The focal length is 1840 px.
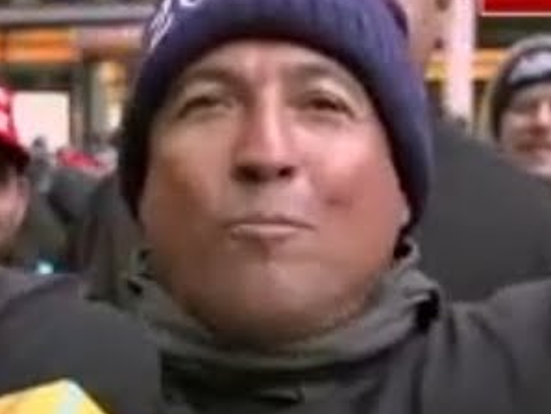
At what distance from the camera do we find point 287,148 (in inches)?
54.0

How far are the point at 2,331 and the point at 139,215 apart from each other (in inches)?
5.7

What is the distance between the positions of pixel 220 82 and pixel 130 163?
0.37 ft

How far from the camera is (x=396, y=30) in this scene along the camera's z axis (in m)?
1.38

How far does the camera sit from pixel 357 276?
1384 mm

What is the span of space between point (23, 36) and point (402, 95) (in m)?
0.51

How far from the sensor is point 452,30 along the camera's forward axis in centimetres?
159

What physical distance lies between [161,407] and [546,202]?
36cm

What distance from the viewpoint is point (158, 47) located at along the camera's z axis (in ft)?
4.49

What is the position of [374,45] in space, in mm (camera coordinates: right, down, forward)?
(72, -117, 1339)

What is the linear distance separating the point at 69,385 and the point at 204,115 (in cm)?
26

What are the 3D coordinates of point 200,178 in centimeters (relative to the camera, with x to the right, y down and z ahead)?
(-6, -2, 138)

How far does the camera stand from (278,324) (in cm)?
138

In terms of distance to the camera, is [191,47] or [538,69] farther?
[538,69]

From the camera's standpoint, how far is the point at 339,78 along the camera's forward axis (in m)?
1.35

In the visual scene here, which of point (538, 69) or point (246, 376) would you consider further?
point (538, 69)

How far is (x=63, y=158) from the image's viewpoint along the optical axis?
1.66 metres

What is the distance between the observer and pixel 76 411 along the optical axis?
1475mm

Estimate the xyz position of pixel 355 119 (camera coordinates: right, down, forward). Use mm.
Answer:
(59, -65, 1362)

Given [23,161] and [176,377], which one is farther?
[23,161]

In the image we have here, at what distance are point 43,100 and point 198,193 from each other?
382 mm
